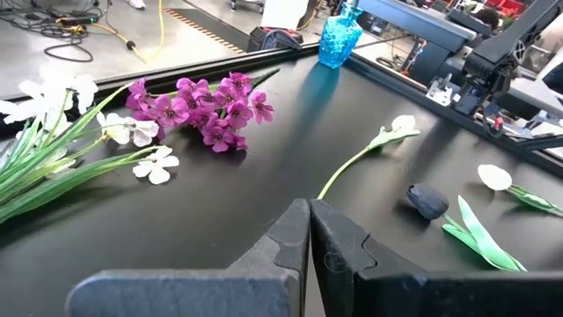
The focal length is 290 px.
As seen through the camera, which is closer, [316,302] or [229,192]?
[316,302]

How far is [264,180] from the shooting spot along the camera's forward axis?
0.291 meters

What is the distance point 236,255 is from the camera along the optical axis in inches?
8.59

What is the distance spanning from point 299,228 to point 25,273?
188mm

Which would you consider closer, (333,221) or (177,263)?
(333,221)

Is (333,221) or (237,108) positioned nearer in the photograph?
(333,221)

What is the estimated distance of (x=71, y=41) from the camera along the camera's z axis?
6.716 feet

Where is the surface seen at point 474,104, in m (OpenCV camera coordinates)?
(0.411, -0.122, 0.608)

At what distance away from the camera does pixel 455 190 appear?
395mm

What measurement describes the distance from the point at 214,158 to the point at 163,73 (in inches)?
6.06

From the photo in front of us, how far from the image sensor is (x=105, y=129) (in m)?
0.247

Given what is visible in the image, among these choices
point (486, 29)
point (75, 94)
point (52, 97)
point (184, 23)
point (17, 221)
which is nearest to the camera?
point (17, 221)

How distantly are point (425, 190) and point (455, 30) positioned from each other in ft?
2.544

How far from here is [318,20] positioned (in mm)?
4588

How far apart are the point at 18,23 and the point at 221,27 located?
1800mm

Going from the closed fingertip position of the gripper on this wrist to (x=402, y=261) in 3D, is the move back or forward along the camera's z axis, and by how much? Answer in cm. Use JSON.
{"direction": "back", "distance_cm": 4.8}

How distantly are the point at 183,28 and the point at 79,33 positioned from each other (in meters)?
0.999

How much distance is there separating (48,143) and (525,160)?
76.1 cm

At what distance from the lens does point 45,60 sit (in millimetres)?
1788

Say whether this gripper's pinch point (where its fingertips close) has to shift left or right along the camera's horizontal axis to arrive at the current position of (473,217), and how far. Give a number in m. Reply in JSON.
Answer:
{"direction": "right", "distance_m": 0.189}

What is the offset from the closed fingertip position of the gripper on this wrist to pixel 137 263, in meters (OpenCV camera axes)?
(-0.109, 0.050, 0.082)

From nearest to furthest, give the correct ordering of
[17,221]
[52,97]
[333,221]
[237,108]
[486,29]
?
[333,221] < [17,221] < [52,97] < [237,108] < [486,29]

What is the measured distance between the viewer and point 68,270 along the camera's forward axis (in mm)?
175

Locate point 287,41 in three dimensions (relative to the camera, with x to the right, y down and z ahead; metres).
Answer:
(0.007, -0.255, 0.608)

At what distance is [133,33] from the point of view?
2.465 meters

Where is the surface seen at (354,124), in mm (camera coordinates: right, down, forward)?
(114, -58, 457)

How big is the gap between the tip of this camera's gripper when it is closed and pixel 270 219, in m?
0.150
